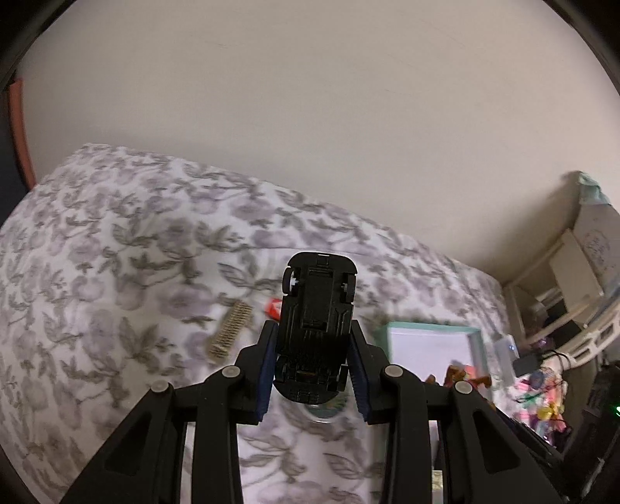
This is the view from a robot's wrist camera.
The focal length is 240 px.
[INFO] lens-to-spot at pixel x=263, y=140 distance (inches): 15.7
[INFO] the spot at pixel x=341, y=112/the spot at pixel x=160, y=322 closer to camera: spot at pixel x=160, y=322
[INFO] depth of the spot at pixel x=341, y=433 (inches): 9.1
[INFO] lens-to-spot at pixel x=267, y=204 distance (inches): 16.1
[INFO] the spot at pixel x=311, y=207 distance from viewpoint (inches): 17.3
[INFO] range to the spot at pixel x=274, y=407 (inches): 9.1
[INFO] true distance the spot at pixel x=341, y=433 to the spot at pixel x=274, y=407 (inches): 3.4
